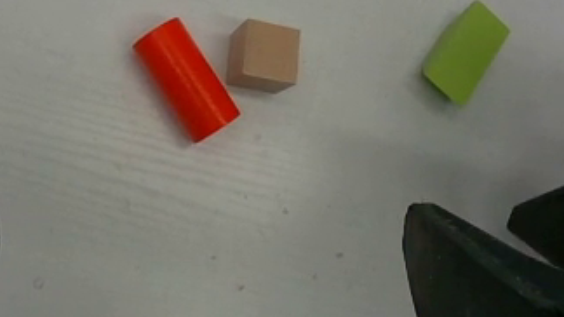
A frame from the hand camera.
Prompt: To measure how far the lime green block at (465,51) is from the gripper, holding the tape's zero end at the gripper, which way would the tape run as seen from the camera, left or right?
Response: right

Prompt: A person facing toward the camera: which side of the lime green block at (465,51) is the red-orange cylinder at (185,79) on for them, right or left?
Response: right

